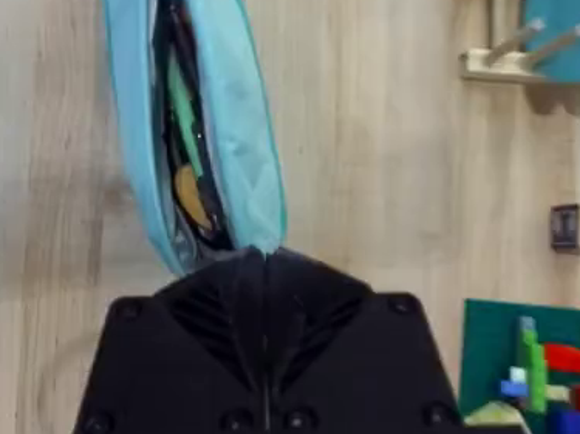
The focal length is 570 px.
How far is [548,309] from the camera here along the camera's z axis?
1.275 ft

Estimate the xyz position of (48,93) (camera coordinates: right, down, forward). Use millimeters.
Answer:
(-151, -78, 347)

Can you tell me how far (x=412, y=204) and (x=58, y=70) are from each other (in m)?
0.244

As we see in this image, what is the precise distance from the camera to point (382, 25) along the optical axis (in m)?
0.389

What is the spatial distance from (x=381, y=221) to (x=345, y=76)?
3.93 inches

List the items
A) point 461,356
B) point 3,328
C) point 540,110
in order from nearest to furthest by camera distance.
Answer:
point 3,328 → point 461,356 → point 540,110

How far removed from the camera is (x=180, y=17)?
0.321 meters

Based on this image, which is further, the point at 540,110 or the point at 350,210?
the point at 540,110

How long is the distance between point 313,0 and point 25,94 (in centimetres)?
19.6

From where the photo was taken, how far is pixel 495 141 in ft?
1.298

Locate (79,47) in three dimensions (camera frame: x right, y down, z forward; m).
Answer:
(-0.133, -0.108, 0.353)

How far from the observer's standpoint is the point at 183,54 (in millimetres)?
321

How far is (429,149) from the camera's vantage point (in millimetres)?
387

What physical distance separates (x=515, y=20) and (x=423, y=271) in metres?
0.188

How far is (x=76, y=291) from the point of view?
0.341 metres

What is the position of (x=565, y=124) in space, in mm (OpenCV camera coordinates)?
(191, -65, 406)

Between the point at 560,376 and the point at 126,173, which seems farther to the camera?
the point at 560,376

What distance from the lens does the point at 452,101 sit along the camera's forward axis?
39.3 cm

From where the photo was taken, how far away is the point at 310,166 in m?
0.372

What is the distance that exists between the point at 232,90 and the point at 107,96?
4.59 inches

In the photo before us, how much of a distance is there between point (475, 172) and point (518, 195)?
3.4 centimetres

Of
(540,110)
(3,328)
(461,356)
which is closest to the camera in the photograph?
(3,328)

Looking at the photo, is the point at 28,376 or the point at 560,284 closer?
the point at 28,376
